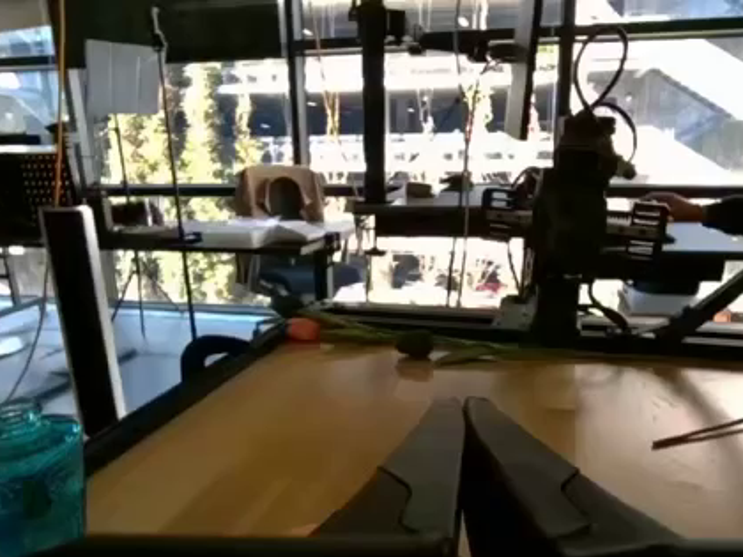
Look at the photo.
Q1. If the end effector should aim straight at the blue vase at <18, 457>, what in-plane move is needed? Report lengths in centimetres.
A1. 24.8 cm to the left, 13.7 cm down

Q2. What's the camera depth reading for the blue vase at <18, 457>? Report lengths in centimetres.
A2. 34.2 cm

